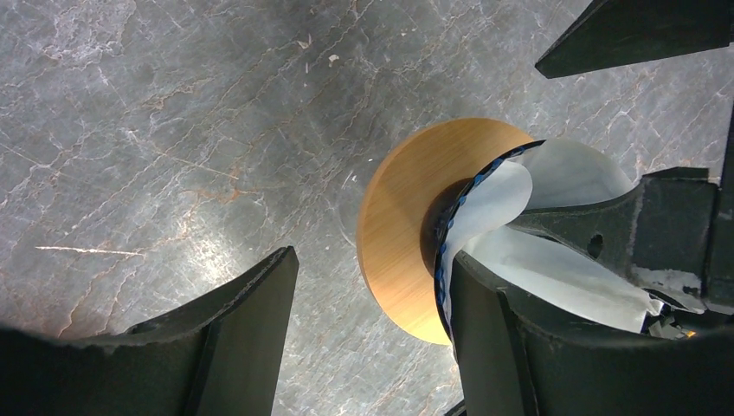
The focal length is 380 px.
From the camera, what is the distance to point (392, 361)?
0.356 meters

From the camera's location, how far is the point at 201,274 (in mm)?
295

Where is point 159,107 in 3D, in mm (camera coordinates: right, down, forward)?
(-155, -73, 270)

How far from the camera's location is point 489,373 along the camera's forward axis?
9.3 cm

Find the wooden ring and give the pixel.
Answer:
[399,217]

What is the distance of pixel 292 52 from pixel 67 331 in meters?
0.269

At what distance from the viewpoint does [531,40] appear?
35.0cm

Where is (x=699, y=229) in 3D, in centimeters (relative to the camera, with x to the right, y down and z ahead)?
(6.0, 0.4, 6.8)

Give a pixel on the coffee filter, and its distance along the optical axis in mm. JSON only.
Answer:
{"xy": [502, 204], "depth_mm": 147}

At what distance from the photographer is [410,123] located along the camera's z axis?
327 millimetres

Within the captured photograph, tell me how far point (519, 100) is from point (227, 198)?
0.279m

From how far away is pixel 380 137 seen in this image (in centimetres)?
32.1

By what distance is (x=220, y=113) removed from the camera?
0.282 meters

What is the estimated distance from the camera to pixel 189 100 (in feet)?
0.902

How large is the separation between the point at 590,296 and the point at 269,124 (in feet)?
0.802

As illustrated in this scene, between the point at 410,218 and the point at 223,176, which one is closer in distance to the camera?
the point at 410,218

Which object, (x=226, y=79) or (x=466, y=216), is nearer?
(x=466, y=216)

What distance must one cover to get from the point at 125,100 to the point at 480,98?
287 millimetres
